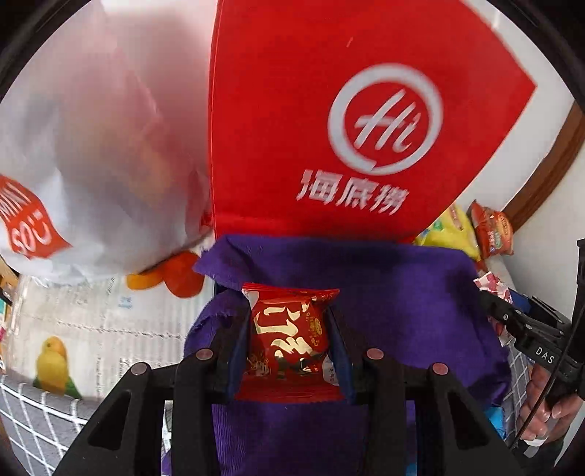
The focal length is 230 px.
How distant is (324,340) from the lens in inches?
3.99

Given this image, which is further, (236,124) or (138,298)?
(138,298)

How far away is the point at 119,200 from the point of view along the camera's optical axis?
0.372 feet

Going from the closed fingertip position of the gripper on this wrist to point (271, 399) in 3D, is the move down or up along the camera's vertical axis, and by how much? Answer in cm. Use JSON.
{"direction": "down", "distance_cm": 3.4}

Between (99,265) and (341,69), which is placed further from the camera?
(99,265)

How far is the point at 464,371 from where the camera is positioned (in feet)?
0.590

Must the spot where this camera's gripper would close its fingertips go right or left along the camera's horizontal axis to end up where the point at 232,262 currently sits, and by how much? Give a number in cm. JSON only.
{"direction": "left", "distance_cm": 4.5}

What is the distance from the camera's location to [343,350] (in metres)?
0.082

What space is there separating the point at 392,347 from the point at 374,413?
0.544 ft

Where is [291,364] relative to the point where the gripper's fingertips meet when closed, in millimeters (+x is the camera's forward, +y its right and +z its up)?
(-36, 1, -16)

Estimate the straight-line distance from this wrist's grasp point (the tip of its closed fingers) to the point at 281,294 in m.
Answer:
0.022

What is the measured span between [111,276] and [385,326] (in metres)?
0.276

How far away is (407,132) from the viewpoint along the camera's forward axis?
0.124m

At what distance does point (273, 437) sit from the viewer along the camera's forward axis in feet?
0.410

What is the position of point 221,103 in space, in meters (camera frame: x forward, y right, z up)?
(0.102, -0.038, 0.085)

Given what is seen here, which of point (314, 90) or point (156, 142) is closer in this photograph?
point (314, 90)

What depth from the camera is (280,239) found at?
19.8cm

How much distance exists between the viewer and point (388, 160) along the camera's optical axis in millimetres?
146

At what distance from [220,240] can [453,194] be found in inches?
8.76

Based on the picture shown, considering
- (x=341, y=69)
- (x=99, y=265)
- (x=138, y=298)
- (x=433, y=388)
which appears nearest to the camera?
(x=433, y=388)

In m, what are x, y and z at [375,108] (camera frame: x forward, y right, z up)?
(0.111, 0.054, 0.090)

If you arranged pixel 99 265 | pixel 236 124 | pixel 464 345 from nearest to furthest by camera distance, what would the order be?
pixel 236 124, pixel 99 265, pixel 464 345

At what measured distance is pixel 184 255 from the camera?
0.686 ft

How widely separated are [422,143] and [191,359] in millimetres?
190

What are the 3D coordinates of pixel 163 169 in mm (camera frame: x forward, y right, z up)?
(143, -95, 64)

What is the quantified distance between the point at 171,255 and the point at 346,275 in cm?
17.8

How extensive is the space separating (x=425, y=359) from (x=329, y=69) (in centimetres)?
26.1
